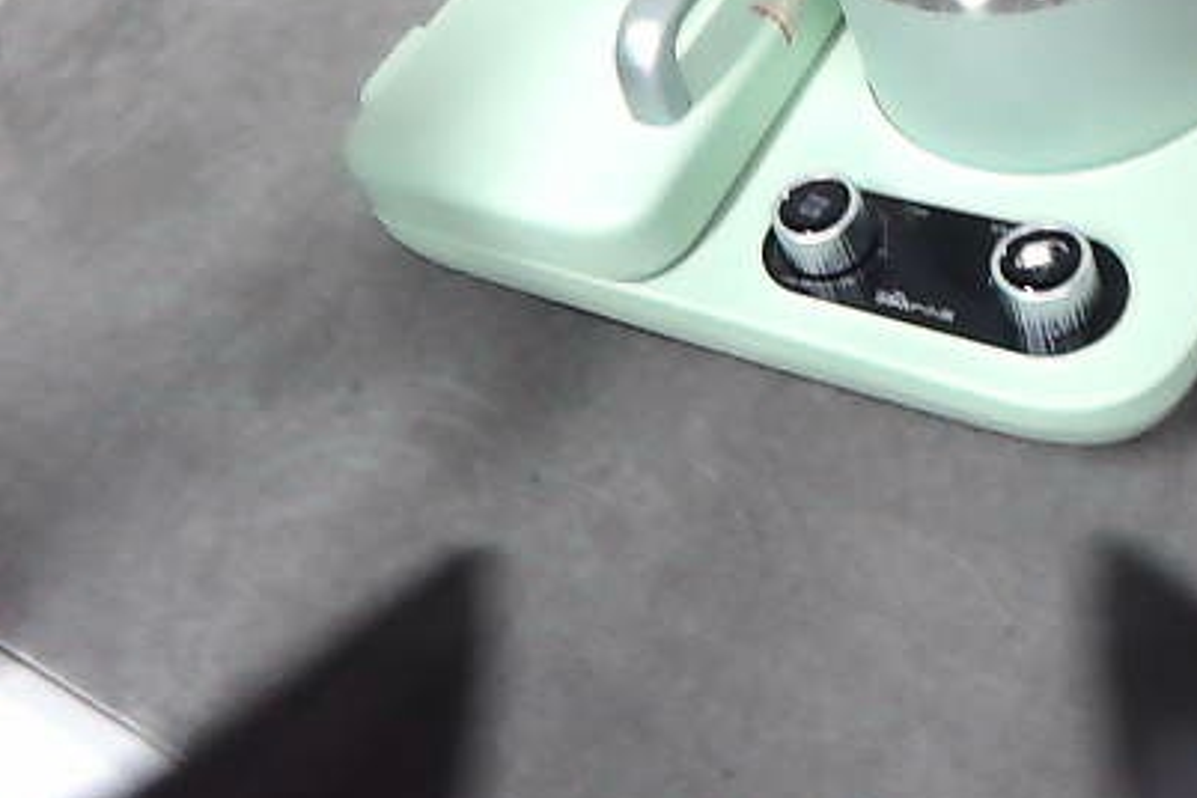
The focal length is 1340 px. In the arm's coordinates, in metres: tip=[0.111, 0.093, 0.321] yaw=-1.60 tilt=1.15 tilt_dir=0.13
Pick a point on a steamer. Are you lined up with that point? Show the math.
Steamer: at (1088, 46)
Going straight down, the gripper lands: below the image
Error right in the image ~ 0.040 m
Error up in the image ~ 0.283 m
Image right, in the arm's axes = (cos(yaw), sin(yaw)) = (cos(-1.60), sin(-1.60)) = (-0.029, -1.000)
Image up, in the arm's axes = (-sin(yaw), cos(yaw)) = (1.000, -0.029)
Move = error right * image right + error up * image up = 0.040 * (-0.029, -1.000) + 0.283 * (1.000, -0.029) = (0.282, -0.048) m
New position = tip + move = (0.111, 0.093) + (0.282, -0.048) = (0.393, 0.045) m
Length of the move = sqrt(0.282**2 + (-0.048)**2) = 0.286 m
Lined up (within 0.02 m)? 0.286 >= 0.02, so no
